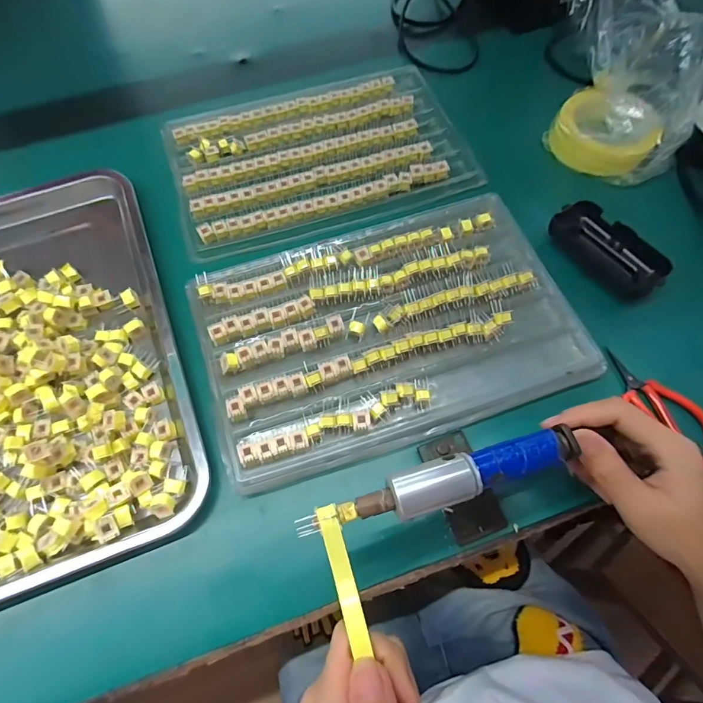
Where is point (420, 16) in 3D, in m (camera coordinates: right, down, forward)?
(0.094, -0.461, 0.608)

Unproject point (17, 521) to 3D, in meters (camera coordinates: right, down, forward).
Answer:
(-0.252, 0.128, 0.299)

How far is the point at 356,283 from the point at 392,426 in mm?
133

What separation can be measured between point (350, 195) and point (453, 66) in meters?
0.27

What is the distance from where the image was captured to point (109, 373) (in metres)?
0.34

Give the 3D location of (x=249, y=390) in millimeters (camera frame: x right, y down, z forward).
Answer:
(-84, 33, 340)

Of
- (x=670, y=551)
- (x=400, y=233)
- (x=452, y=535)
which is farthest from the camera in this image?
(x=400, y=233)

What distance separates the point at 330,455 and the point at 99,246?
1.073ft

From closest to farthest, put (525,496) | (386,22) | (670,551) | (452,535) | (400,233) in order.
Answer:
(670,551)
(452,535)
(525,496)
(400,233)
(386,22)

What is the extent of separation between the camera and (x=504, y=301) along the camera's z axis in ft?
1.27

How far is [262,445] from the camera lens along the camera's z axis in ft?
1.05

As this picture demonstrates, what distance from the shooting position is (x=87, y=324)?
389 millimetres

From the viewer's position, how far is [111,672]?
0.29 m

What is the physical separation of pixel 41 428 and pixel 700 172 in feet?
2.21

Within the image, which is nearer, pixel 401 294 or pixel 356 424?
pixel 356 424

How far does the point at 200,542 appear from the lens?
1.053ft

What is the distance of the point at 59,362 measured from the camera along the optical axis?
0.34 metres

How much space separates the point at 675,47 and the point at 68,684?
2.510 feet

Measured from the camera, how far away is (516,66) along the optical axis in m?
0.55

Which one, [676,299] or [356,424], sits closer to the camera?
[356,424]

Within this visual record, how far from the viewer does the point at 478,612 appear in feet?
1.46

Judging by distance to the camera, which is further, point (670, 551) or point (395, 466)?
point (395, 466)

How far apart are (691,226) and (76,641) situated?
0.68 metres
